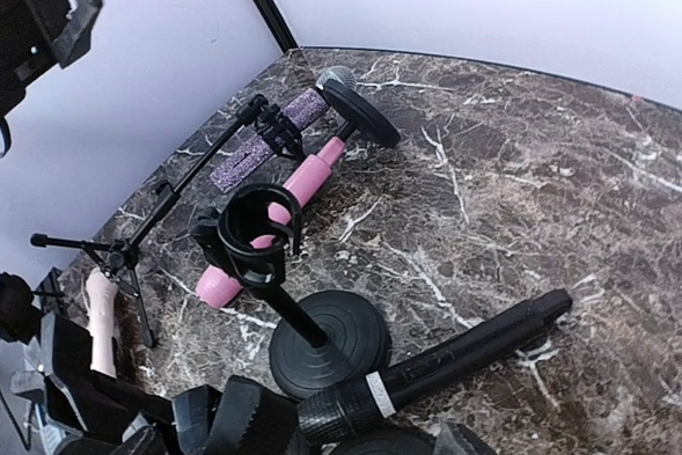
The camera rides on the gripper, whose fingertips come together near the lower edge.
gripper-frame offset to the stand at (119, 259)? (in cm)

left by 22.9; down by 12.5; forward by 34.9

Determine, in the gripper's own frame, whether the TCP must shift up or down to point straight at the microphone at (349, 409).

down

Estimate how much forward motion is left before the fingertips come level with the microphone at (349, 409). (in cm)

13.0

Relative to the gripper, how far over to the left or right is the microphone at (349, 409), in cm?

right by 3.4

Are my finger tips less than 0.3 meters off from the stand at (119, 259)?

no

